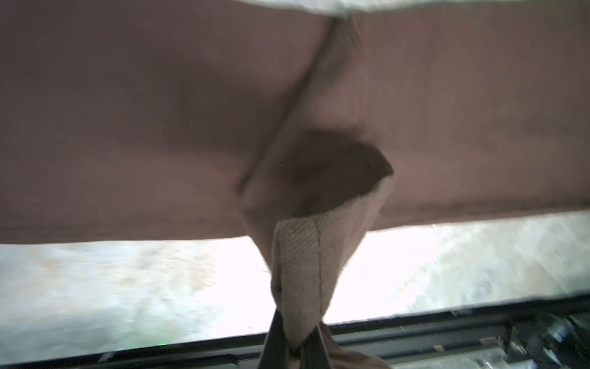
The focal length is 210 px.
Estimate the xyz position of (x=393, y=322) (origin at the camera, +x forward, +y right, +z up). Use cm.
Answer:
(29.1, 14.5, -17.4)

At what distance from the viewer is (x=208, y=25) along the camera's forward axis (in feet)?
0.651

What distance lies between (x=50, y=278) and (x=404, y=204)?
0.397 meters

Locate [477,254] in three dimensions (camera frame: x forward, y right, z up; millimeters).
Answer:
(296, 267, -85)

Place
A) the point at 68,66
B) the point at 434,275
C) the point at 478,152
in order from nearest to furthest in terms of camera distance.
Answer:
the point at 68,66
the point at 478,152
the point at 434,275

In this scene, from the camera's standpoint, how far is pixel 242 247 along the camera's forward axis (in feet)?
0.781

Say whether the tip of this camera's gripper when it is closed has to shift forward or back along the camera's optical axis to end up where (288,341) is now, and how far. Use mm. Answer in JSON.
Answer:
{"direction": "back", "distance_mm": 26}

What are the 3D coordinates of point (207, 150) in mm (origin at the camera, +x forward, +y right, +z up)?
(216, -86, 38)

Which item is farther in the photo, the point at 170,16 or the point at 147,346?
the point at 147,346

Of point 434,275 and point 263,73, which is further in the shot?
point 434,275

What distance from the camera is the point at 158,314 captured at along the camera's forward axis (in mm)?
235

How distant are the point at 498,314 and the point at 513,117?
0.273 meters

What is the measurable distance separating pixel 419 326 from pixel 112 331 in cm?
39.1

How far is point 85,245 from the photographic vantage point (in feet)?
0.695

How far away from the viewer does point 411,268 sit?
28.1 centimetres

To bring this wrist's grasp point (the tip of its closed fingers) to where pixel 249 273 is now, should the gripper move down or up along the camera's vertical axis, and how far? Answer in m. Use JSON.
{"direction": "down", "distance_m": 0.041}

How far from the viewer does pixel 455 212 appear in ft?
0.883

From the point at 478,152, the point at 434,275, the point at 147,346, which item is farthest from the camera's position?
the point at 434,275

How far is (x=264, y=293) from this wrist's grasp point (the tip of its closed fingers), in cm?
17.3

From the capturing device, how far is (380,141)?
24.0 centimetres

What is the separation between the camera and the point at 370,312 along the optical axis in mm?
281

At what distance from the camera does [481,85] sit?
252 millimetres

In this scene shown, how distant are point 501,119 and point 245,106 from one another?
320 mm

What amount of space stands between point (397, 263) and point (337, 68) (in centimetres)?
23.8

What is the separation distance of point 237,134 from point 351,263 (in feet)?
0.657

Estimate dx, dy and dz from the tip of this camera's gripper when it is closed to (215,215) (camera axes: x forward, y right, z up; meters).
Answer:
(0.133, -0.081, 0.025)

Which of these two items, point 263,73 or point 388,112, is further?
point 388,112
